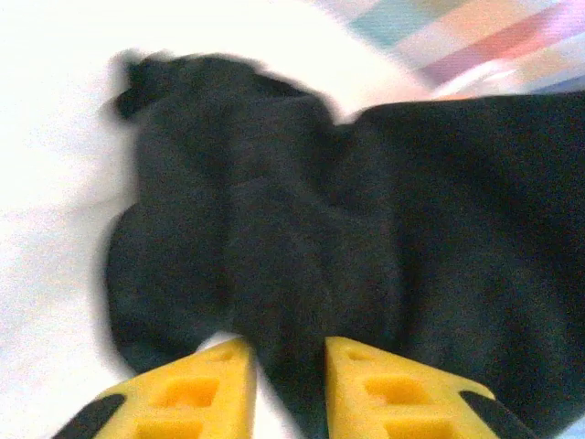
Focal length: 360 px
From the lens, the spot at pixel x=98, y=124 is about 33.0 cm away.
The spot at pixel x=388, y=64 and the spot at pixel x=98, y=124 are 44.7 cm apart.
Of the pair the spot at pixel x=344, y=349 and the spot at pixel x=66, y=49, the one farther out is the spot at pixel x=66, y=49.
